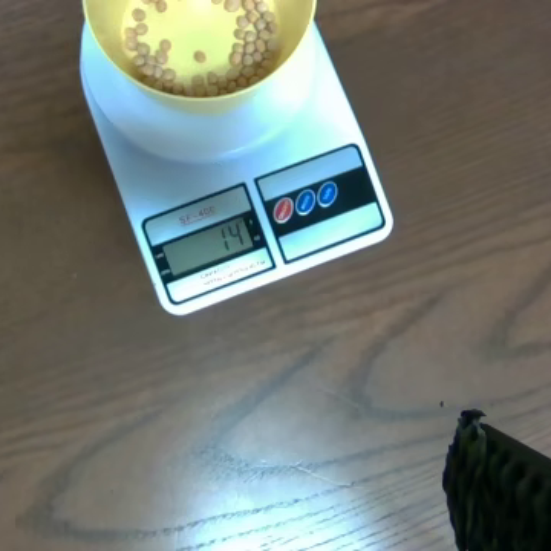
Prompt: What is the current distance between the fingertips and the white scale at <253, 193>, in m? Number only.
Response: 0.226

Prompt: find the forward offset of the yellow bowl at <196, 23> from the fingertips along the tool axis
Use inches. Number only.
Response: 10.1

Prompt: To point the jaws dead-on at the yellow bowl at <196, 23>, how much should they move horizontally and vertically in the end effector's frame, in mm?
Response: 11 to the left, 77 up

